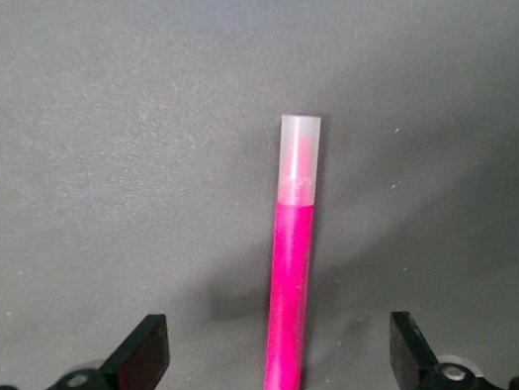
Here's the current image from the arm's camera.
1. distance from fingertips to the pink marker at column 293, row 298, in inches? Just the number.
0.7
